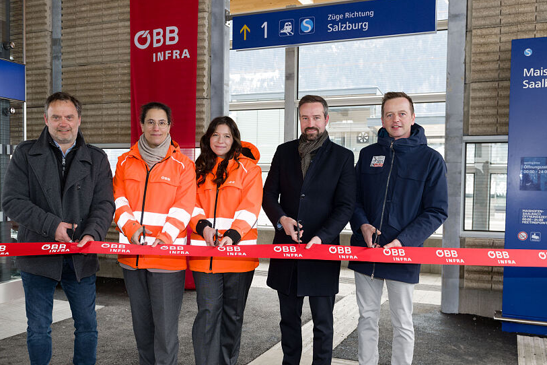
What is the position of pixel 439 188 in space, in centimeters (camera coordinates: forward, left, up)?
(322, -97, -4)

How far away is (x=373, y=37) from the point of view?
20.0 ft

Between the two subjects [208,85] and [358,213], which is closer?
[358,213]

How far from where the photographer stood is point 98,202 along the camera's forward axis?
10.5 ft

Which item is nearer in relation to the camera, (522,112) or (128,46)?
(522,112)

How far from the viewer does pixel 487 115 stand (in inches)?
227

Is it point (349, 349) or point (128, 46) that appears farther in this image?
point (128, 46)

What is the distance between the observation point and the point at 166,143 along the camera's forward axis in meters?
3.15

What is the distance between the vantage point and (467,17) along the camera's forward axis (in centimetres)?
587

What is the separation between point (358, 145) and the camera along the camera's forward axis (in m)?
8.28

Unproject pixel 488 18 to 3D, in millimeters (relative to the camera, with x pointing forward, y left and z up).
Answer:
(5761, -2226, 1695)

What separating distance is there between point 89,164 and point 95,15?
16.4 feet

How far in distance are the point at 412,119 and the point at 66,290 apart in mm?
2333

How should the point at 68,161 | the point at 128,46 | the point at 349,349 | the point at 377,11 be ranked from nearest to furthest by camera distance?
the point at 68,161, the point at 349,349, the point at 377,11, the point at 128,46

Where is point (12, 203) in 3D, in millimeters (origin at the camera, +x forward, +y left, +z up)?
(2992, 1492, -121)

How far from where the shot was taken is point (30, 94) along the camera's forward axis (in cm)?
773

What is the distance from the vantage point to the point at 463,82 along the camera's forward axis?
5.85 metres

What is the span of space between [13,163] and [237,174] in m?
1.29

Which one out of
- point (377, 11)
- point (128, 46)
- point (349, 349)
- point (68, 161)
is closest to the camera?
point (68, 161)

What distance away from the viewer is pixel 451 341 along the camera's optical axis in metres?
4.82

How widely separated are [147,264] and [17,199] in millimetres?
832

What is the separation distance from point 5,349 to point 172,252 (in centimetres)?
224

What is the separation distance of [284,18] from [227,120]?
3.59 meters
